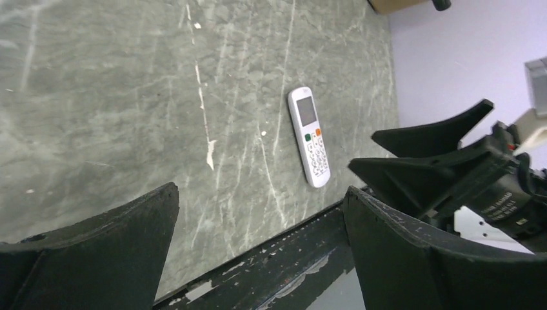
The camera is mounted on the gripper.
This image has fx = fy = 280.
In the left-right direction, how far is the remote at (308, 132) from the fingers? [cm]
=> right 5.5 cm
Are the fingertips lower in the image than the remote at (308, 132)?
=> yes
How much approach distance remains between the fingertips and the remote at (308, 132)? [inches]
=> 7.6 in
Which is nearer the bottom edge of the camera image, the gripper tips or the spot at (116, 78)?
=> the gripper tips
